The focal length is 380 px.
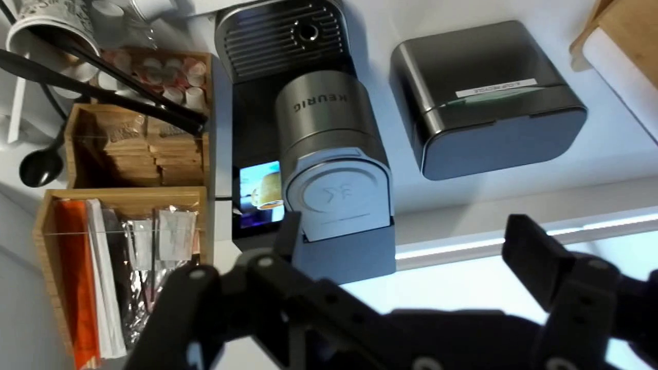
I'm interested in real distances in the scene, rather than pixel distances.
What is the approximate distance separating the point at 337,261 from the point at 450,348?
1.581 ft

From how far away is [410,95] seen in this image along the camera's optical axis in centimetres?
59.0

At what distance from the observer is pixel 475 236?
111.6 centimetres

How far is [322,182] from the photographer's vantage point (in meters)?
0.426

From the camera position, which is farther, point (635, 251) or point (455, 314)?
point (635, 251)

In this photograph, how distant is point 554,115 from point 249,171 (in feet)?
1.434

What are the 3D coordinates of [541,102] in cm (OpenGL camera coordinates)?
(30.0, 12.1, -53.8)

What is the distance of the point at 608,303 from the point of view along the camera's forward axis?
0.090 meters

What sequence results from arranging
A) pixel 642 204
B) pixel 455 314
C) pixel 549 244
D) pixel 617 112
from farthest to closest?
pixel 642 204 → pixel 617 112 → pixel 549 244 → pixel 455 314

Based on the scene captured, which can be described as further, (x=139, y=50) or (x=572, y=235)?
(x=572, y=235)

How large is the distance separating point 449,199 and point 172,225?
78.8cm

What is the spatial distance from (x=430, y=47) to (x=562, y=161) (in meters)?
0.629

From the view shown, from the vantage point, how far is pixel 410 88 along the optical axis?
1.924ft

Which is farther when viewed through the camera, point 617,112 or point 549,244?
point 617,112

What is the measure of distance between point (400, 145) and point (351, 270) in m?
0.357

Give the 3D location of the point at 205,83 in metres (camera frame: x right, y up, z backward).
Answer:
(-0.178, 0.146, -0.537)

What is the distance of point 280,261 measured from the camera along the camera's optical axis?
0.381 feet

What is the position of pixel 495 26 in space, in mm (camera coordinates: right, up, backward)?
(269, 262, -617)

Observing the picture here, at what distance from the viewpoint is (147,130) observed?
52.5 cm

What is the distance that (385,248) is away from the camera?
545 mm

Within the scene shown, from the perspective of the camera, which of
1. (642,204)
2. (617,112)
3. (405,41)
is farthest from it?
(642,204)

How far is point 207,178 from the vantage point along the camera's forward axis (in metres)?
0.553

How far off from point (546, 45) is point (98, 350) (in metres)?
0.885
